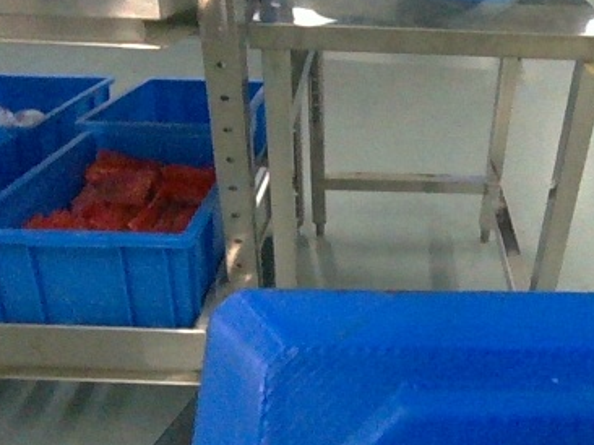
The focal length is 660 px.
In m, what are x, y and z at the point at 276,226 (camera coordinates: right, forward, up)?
(-0.032, 1.138, -0.006)

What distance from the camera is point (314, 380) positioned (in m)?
0.07

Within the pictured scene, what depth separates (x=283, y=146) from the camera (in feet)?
3.48

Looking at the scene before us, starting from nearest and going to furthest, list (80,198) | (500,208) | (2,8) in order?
(2,8) → (80,198) → (500,208)

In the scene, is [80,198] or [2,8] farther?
[80,198]

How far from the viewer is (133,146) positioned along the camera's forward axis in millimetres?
1420

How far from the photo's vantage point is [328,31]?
3.074 ft

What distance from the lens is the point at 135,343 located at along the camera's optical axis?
1.06 metres

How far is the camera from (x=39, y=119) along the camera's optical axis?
5.046 feet

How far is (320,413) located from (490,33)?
93.3cm

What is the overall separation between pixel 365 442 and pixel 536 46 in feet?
3.12

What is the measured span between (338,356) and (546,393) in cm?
2.2

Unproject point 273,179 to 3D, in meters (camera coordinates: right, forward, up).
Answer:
(-0.036, 1.093, 0.072)

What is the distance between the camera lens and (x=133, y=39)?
763mm

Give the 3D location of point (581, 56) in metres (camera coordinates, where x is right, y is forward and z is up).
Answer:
(0.416, 0.905, 0.244)

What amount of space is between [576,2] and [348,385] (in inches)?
45.17

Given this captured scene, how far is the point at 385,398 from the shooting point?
0.226ft

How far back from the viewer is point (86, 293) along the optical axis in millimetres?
1055

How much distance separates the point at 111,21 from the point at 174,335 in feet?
1.60

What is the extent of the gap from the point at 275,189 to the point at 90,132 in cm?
52.1

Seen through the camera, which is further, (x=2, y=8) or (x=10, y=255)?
(x=10, y=255)

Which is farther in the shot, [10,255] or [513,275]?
[513,275]

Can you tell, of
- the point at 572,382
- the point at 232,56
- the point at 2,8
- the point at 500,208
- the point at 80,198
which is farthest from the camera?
the point at 500,208
